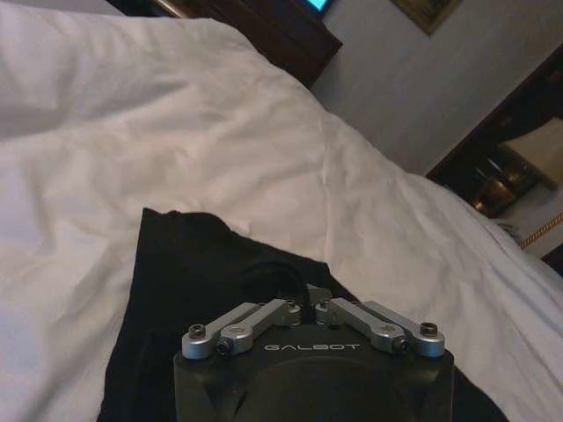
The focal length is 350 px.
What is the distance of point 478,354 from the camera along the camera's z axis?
21.50 inches

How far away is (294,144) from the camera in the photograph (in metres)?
0.694

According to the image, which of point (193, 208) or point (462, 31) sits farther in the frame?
point (462, 31)

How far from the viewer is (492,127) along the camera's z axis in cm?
315.2

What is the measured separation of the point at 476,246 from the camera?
108.0 centimetres

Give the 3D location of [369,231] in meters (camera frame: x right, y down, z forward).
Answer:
(0.151, 0.025, 0.612)

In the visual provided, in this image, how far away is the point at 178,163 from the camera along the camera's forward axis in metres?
0.404

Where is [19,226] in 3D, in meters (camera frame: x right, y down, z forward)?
(-0.169, 0.006, 0.221)

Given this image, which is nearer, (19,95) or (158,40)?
(19,95)

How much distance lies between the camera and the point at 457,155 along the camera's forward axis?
10.909 feet

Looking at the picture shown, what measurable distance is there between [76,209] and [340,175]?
1.919 ft

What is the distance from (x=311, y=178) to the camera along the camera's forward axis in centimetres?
61.1

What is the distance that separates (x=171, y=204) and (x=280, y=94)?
0.714m

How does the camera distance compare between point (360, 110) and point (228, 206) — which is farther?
point (360, 110)

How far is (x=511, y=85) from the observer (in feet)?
10.196

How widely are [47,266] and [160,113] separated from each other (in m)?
0.296

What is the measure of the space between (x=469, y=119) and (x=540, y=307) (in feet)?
9.571

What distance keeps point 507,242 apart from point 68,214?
1.325 m

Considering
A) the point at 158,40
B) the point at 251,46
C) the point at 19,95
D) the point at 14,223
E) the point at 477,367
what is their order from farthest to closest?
1. the point at 251,46
2. the point at 158,40
3. the point at 477,367
4. the point at 19,95
5. the point at 14,223

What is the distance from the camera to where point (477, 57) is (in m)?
3.008

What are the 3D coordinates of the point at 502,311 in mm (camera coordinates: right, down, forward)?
(537, 231, 845)

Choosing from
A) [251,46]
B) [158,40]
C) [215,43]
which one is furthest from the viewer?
[251,46]

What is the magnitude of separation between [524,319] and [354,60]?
9.089 feet
